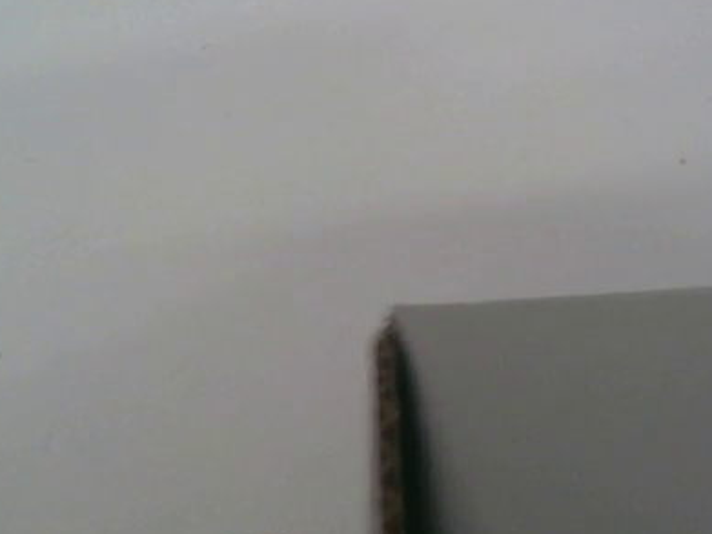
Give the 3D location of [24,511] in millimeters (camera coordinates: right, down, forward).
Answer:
(-64, 47, 137)

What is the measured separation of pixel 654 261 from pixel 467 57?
0.081 metres

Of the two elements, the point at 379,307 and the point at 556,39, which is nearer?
the point at 379,307

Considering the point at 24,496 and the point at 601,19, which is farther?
the point at 601,19

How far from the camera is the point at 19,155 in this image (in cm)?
18.1

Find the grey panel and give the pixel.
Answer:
(672, 440)

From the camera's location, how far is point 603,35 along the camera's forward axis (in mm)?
223

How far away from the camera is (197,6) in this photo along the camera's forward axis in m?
0.214

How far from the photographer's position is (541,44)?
0.717 feet

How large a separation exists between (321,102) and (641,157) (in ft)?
0.295

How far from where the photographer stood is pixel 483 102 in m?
0.204

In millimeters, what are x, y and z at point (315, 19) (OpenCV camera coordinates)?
(-12, -73, 216)

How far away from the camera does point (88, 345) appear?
0.512 ft

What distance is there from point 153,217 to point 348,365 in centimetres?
6.0

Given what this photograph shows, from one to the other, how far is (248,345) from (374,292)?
0.032 m

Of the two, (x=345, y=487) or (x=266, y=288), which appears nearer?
(x=345, y=487)

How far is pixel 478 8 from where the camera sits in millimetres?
224

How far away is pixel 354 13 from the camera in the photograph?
0.716 feet
